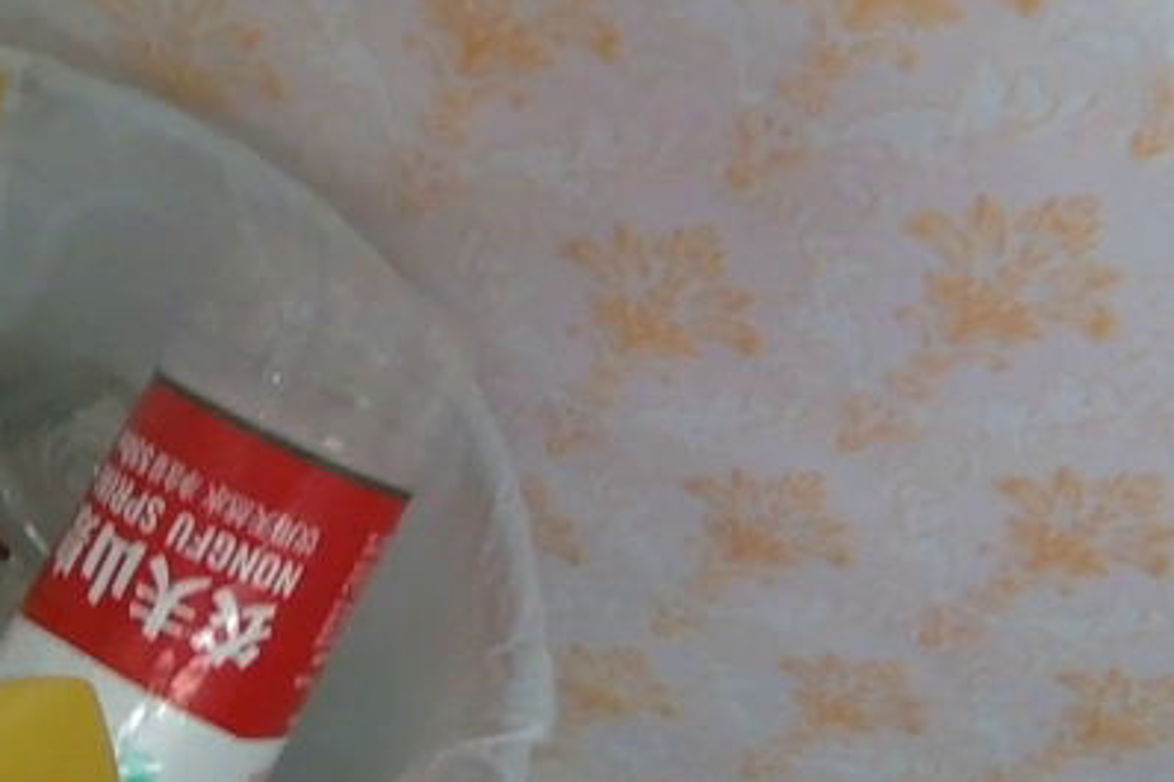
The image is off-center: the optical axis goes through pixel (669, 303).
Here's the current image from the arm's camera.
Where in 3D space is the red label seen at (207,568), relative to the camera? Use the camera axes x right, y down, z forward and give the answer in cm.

[-8.4, 4.8, 21.0]

